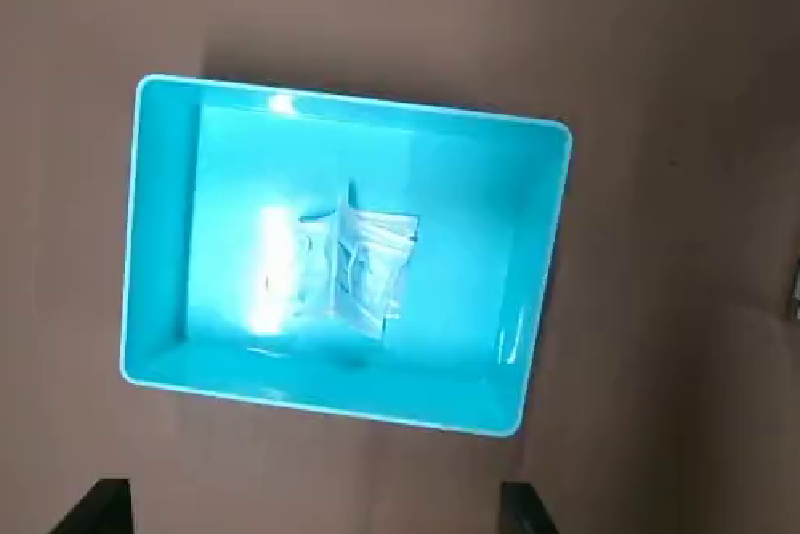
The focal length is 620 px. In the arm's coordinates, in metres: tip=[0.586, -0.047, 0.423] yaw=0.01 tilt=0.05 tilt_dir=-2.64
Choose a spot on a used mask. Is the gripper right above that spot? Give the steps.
Used mask: pixel (356, 267)
Where the gripper would land: (372, 276)
Gap right in the image ≈ -0.014 m
Gap up in the image ≈ 0.008 m
Image right, in the arm's axes = (cos(yaw), sin(yaw)) = (cos(0.01), sin(0.01)) = (1.000, 0.010)
Image up, in the arm's axes = (-sin(yaw), cos(yaw)) = (-0.010, 1.000)
Move = gap right × image right + gap up × image up = -0.014 × (1.000, 0.010) + 0.008 × (-0.010, 1.000) = (-0.014, 0.008) m
New position = tip + move = (0.586, -0.047) + (-0.014, 0.008) = (0.572, -0.039) m
Distance to move = √((-0.014)² + 0.008²) = 0.016 m
Lined up (within 0.02 m)? 0.016 < 0.02, so yes
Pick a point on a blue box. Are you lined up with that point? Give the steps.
Blue box: pixel (528, 281)
Where the gripper would land: (372, 276)
Gap right in the image ≈ 0.127 m
Gap up in the image ≈ 0.005 m
Image right, in the arm's axes = (cos(yaw), sin(yaw)) = (cos(0.01), sin(0.01)) = (1.000, 0.010)
Image up, in the arm's axes = (-sin(yaw), cos(yaw)) = (-0.010, 1.000)
Move = gap right × image right + gap up × image up = 0.127 × (1.000, 0.010) + 0.005 × (-0.010, 1.000) = (0.127, 0.006) m
New position = tip + move = (0.586, -0.047) + (0.127, 0.006) = (0.713, -0.041) m
Distance to move = √(0.127² + 0.006²) = 0.127 m
Lined up (within 0.02 m)? 0.127 ≥ 0.02, so no
